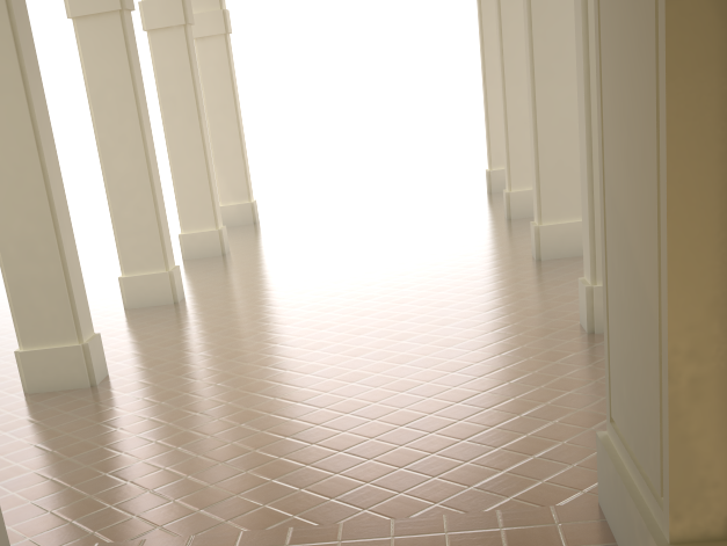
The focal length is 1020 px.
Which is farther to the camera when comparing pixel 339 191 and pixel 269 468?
pixel 339 191

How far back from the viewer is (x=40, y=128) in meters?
9.27

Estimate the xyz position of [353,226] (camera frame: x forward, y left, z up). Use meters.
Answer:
(18.50, 0.20, 0.79)

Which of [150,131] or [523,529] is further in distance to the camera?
[150,131]

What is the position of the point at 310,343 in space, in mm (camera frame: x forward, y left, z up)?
(10243, 533, -703)

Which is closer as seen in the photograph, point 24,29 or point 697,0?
point 697,0

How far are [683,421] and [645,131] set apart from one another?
115 cm

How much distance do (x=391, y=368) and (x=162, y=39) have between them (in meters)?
9.41

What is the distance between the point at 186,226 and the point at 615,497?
42.0 ft

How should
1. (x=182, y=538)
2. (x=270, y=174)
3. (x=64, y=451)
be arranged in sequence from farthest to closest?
(x=270, y=174) → (x=64, y=451) → (x=182, y=538)

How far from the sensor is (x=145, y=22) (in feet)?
54.2

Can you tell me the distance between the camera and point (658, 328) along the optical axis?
420 cm

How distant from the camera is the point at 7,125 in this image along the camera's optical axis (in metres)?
9.20

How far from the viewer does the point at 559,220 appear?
42.7 feet

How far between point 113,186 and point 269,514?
800 cm

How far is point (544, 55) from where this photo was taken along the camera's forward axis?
41.7 ft

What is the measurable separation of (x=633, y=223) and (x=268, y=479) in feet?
10.3

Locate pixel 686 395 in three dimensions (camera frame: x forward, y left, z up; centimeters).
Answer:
(408, -127, -49)

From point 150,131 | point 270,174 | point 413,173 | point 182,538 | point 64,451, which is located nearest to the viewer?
point 182,538

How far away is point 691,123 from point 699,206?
30 centimetres

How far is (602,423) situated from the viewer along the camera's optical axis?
697 centimetres

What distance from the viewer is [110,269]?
1720 centimetres

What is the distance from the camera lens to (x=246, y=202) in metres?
20.9
